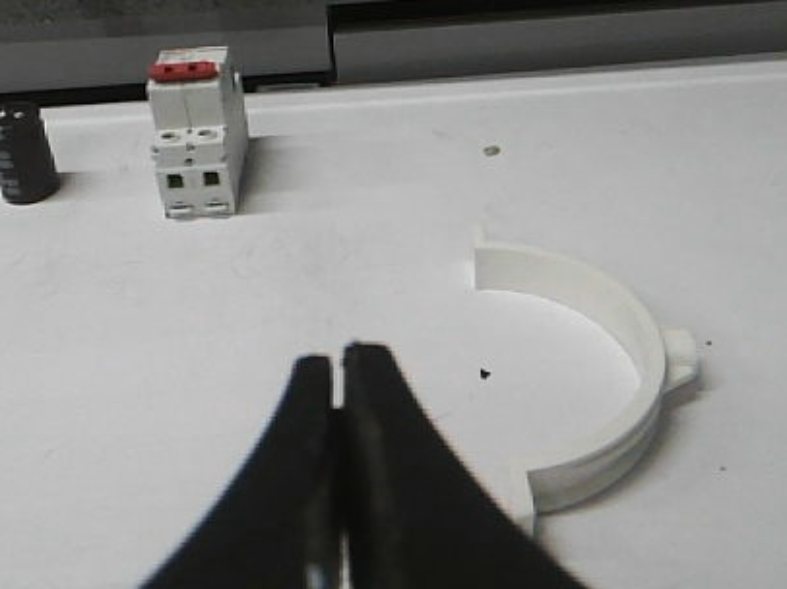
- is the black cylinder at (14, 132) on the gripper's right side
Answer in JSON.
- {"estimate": false}
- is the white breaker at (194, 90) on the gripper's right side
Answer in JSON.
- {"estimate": false}
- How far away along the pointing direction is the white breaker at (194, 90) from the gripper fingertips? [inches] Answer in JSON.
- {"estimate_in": 13.2}
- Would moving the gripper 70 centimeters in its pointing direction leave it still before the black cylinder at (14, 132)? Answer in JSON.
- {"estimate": false}
